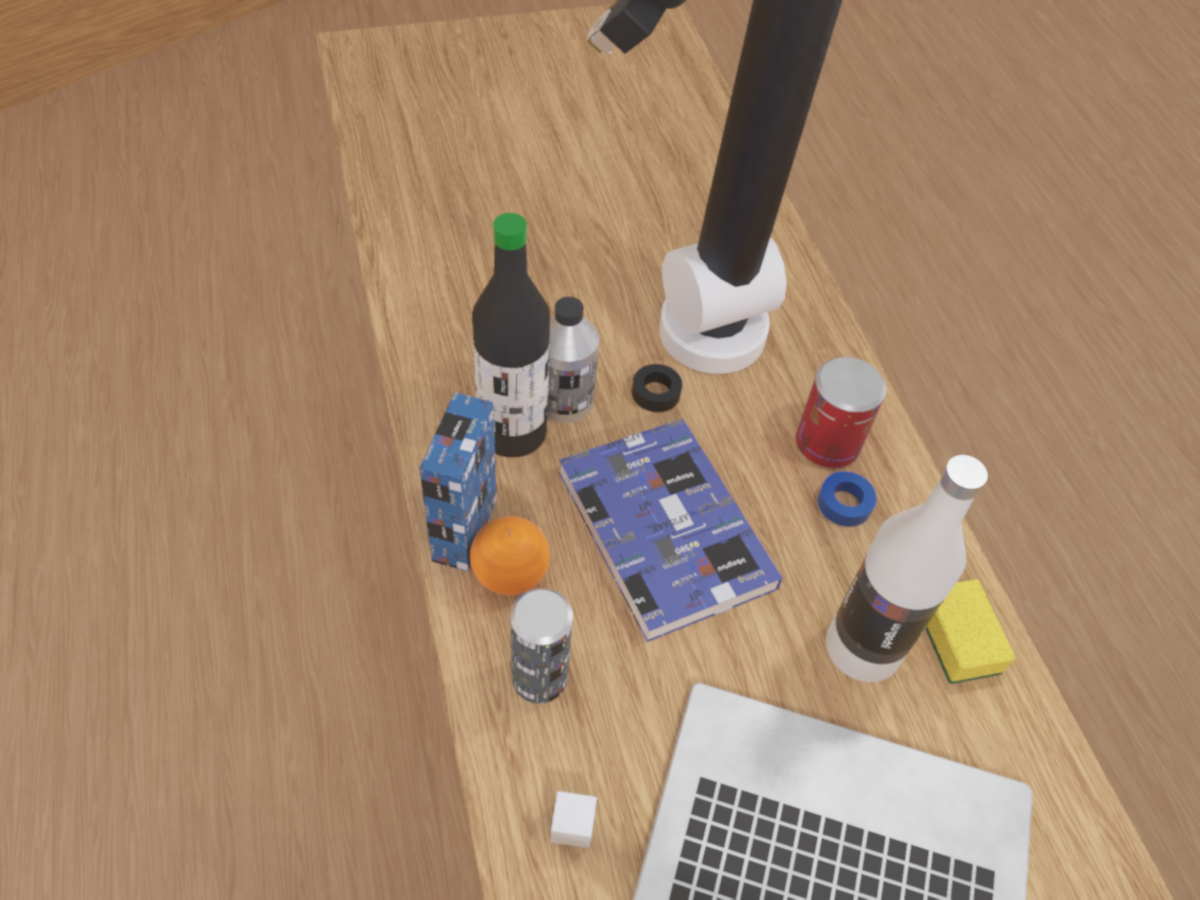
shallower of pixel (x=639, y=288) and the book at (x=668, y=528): book at (x=668, y=528)
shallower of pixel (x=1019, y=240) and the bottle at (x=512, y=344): bottle at (x=512, y=344)
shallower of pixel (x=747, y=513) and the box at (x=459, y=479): box at (x=459, y=479)
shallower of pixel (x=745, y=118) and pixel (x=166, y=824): pixel (x=745, y=118)
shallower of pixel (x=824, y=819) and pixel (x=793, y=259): pixel (x=824, y=819)
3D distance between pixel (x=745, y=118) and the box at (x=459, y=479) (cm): 42.4
